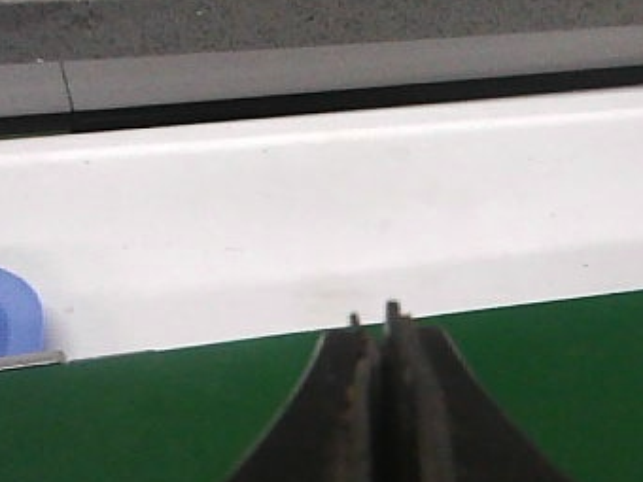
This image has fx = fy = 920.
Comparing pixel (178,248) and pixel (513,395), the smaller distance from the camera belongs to pixel (513,395).
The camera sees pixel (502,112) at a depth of 526mm.
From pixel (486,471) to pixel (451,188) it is 416mm.
